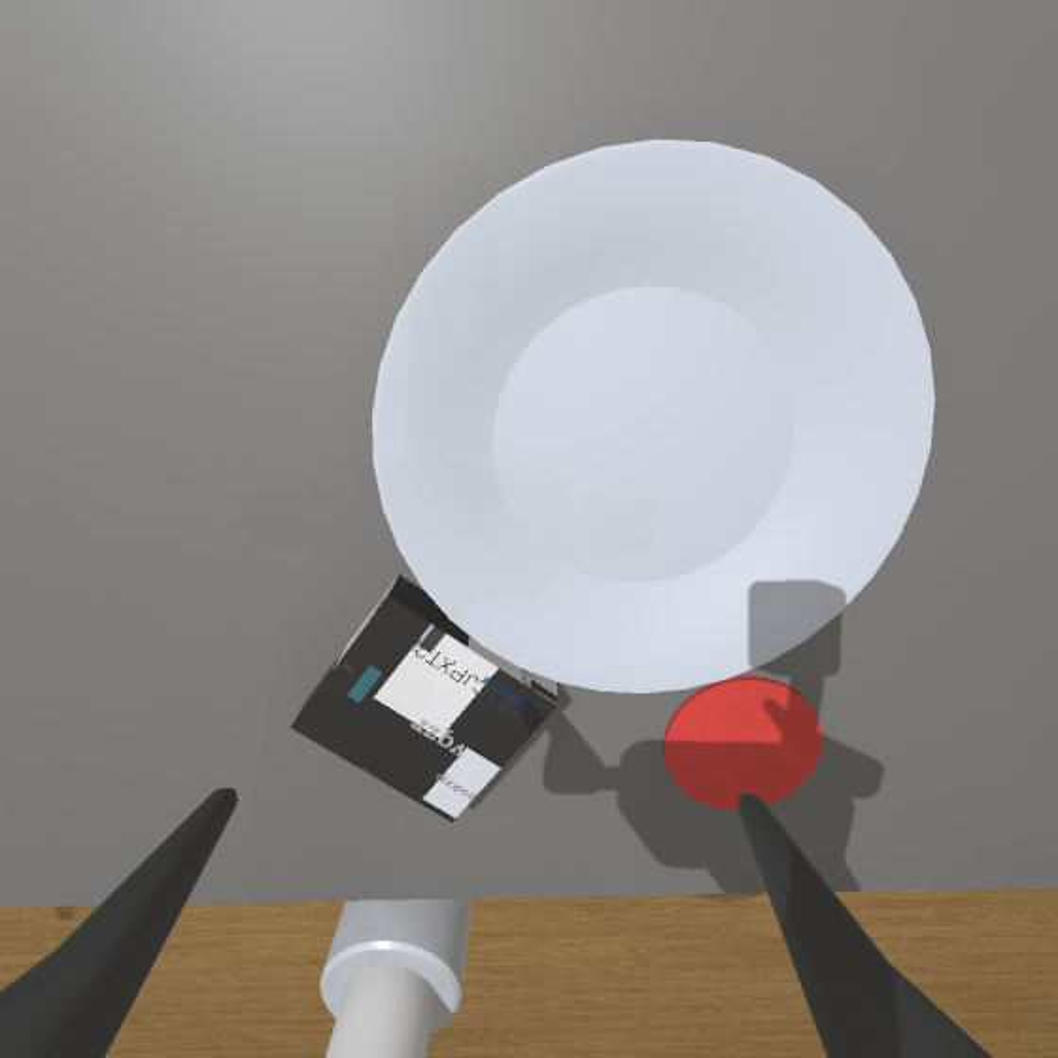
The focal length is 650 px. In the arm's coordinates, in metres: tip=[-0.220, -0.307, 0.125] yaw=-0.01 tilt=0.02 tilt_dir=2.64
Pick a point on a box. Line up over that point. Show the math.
Box: at (424, 703)
Where the gripper would land: (518, 514)
Error right in the picture ≈ -0.047 m
Error up in the picture ≈ -0.094 m
Picture right, in the arm's axes = (cos(yaw), sin(yaw)) = (cos(-0.01), sin(-0.01)) = (1.000, -0.010)
Picture up, in the arm's axes = (-sin(yaw), cos(yaw)) = (0.010, 1.000)
Move = error right × picture right + error up × picture up = -0.047 × (1.000, -0.010) + (-0.094) × (0.010, 1.000) = (-0.048, -0.094) m
New position = tip + move = (-0.220, -0.307) + (-0.048, -0.094) = (-0.268, -0.401) m
Distance to move = √((-0.048)² + (-0.094)²) = 0.106 m
Lined up before the move (within 0.02 m)? 0.106 ≥ 0.02, so no
